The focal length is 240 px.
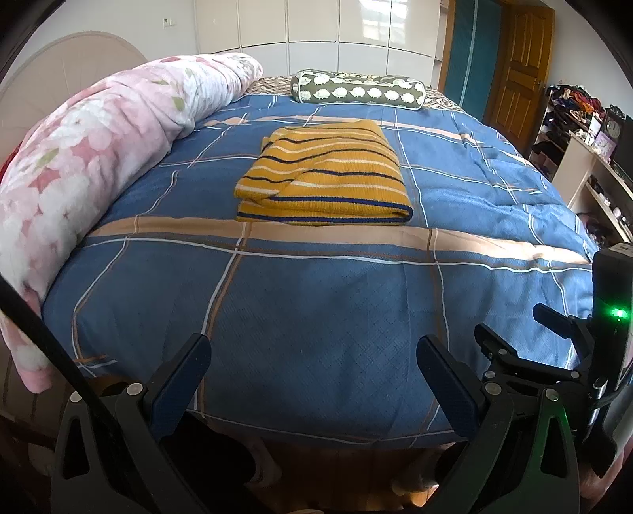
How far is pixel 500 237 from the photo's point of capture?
0.878ft

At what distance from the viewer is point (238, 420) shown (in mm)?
167

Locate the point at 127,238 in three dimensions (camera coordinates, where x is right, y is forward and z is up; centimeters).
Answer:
(-26.5, 26.5, 3.8)

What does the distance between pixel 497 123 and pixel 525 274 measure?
321.1cm

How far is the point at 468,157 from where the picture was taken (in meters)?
0.42

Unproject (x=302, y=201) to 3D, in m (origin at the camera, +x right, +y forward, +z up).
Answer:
(-0.014, 0.255, 0.069)

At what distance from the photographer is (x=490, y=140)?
495mm

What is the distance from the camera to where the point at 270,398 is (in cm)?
16.8

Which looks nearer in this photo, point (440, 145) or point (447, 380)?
point (447, 380)

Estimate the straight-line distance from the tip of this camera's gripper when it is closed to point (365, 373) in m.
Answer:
0.08

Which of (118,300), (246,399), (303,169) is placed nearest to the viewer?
(246,399)

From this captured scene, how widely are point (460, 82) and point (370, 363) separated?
140.43 inches

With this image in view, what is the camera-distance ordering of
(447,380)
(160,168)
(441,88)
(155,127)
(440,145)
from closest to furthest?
1. (447,380)
2. (155,127)
3. (160,168)
4. (440,145)
5. (441,88)

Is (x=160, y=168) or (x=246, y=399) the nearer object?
(x=246, y=399)

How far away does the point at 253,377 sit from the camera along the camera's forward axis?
173 millimetres

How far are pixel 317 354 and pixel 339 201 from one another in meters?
0.15

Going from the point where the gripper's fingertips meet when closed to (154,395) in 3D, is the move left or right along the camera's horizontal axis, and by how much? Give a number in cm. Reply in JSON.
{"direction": "left", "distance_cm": 5.3}

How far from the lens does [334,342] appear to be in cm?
19.0

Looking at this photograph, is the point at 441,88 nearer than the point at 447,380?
No

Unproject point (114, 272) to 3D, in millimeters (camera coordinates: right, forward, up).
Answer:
(-248, 224, -8)

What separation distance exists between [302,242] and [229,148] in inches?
12.14

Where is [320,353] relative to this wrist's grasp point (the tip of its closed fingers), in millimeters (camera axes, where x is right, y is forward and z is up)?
(4, 54, -35)

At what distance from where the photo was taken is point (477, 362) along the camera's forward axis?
0.18 metres

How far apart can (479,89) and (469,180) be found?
3350 millimetres

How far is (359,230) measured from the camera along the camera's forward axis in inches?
9.95

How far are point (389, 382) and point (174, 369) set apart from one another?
15.9 centimetres

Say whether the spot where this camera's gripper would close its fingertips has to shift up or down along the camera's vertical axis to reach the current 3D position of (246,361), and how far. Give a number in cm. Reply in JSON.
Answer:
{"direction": "down", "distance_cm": 4.2}
